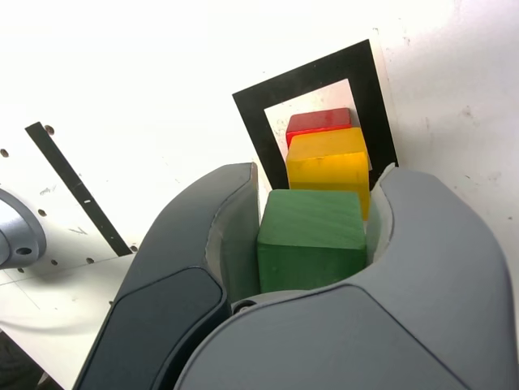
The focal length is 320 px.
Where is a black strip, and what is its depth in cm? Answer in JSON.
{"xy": [35, 130], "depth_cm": 27.8}
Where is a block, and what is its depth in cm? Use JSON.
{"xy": [328, 160], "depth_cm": 15.7}
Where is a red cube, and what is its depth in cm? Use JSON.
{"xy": [330, 119], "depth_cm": 20.3}
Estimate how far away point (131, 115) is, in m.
0.254
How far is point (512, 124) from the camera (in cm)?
20.5
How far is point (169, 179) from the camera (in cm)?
27.6
